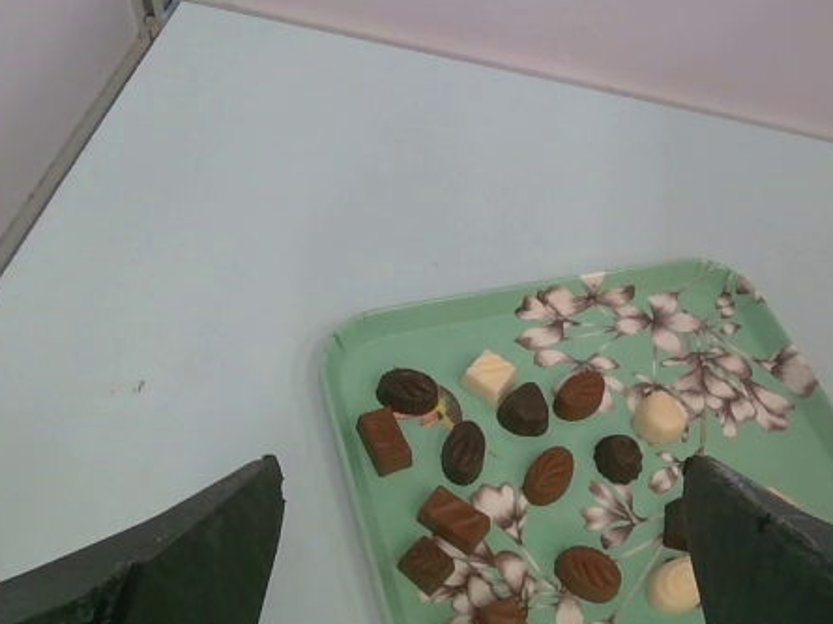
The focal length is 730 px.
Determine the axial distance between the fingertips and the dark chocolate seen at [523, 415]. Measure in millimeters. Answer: 175 mm
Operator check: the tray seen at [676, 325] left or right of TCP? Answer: right
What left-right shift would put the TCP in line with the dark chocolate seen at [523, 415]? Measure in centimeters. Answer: right by 2.2 cm
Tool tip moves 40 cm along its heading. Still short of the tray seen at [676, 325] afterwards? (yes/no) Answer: no
